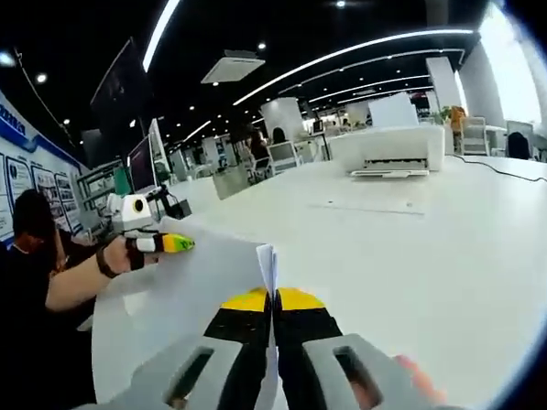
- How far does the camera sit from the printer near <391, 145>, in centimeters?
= 53.3
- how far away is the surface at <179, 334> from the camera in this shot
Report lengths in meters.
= 0.176
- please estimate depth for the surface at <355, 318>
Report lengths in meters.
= 0.160
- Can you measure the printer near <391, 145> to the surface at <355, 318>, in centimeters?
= 57.8
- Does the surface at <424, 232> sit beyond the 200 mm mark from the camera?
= Yes
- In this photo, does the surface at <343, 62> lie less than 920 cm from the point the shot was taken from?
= Yes
